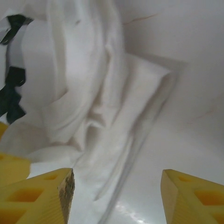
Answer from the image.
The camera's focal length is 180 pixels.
Still short of the t-shirt at pixel (87,93) after the jaws advance 10 cm straight ahead?
no
The t-shirt at pixel (87,93) — how much sideways and how much up or down to line up? (Unit: cm) Roughly is fine.
That's 3 cm to the left and 1 cm up.
